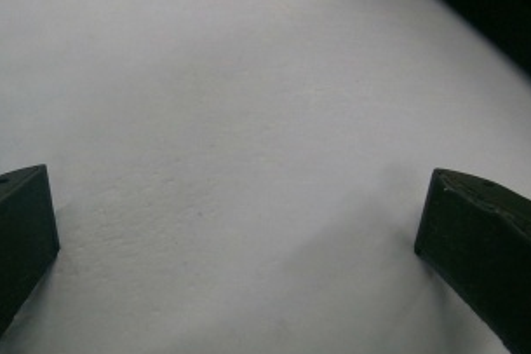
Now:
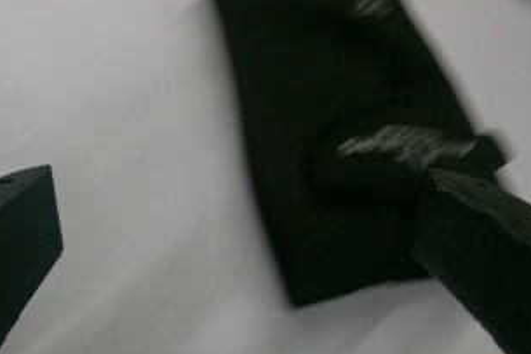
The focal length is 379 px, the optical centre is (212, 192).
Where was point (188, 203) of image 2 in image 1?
[315, 182]
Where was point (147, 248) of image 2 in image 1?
[254, 245]
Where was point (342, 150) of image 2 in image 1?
moved
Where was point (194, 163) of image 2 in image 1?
[321, 125]
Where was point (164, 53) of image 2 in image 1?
out of view
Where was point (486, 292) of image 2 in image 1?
on the gripper
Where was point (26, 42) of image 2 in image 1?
out of view
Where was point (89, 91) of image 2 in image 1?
[172, 20]
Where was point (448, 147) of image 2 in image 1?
out of view
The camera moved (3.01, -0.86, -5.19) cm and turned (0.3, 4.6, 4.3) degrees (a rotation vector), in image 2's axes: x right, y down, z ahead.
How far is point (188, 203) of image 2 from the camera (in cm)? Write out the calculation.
Match in image 1: (315, 182)
Lens distortion: small
With the camera's turn undone = (315, 182) rotated by (-0.3, -4.6, -4.3) degrees = (282, 178)
Parallax in x = 282 - 188 = 94 px
Pixels from centre = 282 - 212 = 70 px
Depth = (focal length · move right - pixels from centre · move ahead) / parallax = (379 · 3.01 - 70 · (-5.19)) / 94 = (1140.79 - (-363.3)) / 94 = 1504.09 / 94 = 16.0 cm
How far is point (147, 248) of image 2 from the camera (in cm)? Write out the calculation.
Match in image 1: (254, 245)
Lens distortion: small
With the camera's turn undone = (254, 245) rotated by (-0.3, -4.6, -4.3) degrees = (227, 245)
Parallax in x = 227 - 147 = 80 px
Pixels from centre = 227 - 212 = 15 px
Depth = (focal length · move right - pixels from centre · move ahead) / parallax = (379 · 3.01 - 15 · (-5.19)) / 80 = (1140.79 - (-77.85)) / 80 = 1218.64 / 80 = 15.2 cm
